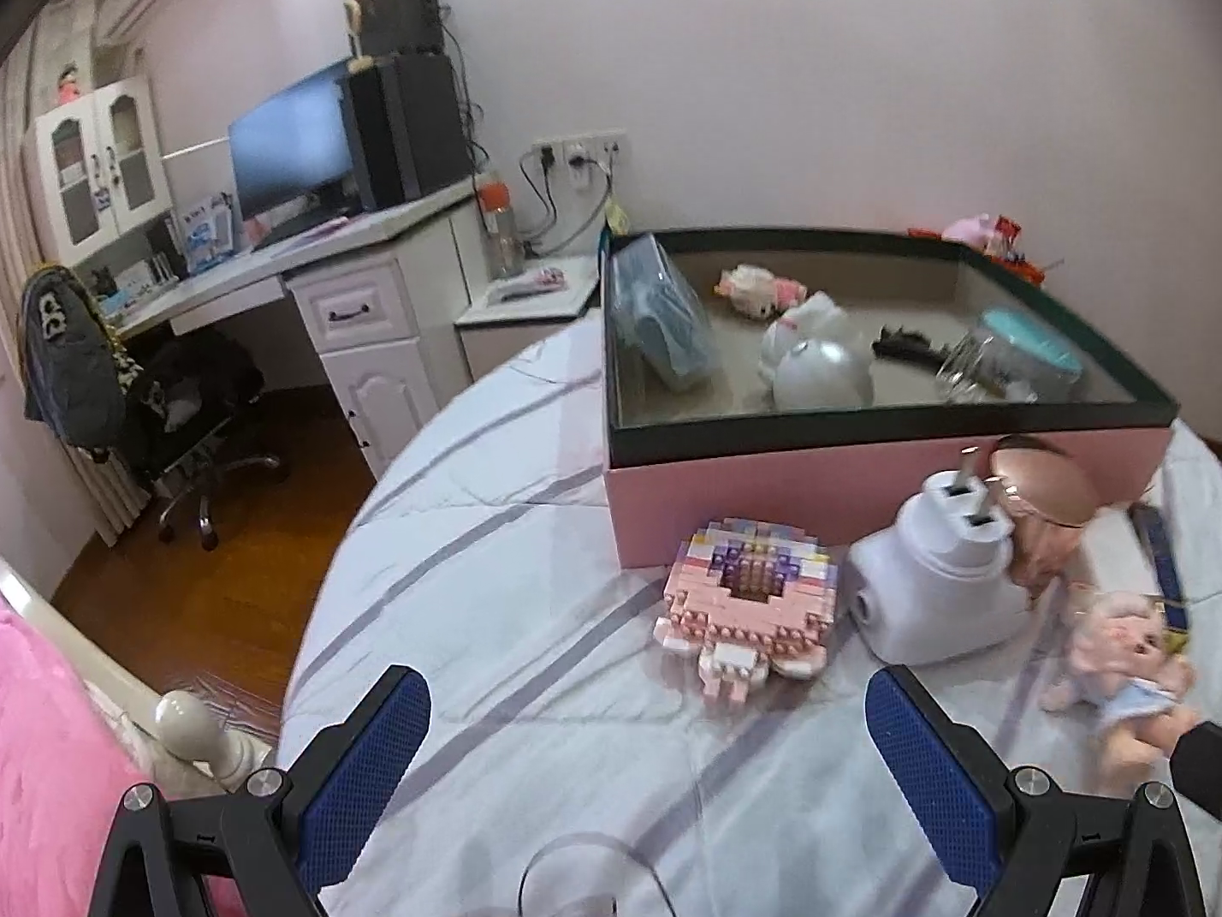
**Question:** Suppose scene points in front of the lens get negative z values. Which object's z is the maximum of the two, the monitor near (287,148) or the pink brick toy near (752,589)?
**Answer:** the pink brick toy

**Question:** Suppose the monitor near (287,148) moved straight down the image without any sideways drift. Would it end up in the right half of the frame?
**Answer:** no

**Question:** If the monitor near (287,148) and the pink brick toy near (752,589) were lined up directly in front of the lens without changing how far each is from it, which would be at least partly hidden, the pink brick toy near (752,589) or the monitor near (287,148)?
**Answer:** the monitor

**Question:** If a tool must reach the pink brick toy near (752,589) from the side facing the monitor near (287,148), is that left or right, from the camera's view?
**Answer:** left

